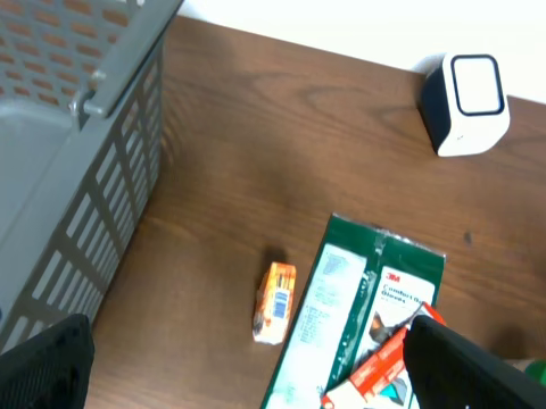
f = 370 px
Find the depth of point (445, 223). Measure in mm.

Somewhere near 498 millimeters.

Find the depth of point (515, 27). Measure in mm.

Somewhere near 520 millimeters.

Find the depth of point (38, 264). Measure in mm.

Somewhere near 138 millimeters.

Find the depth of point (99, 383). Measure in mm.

Somewhere near 349 millimeters.

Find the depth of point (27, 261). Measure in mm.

Somewhere near 135 millimeters.

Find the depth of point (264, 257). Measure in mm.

Somewhere near 433 millimeters.

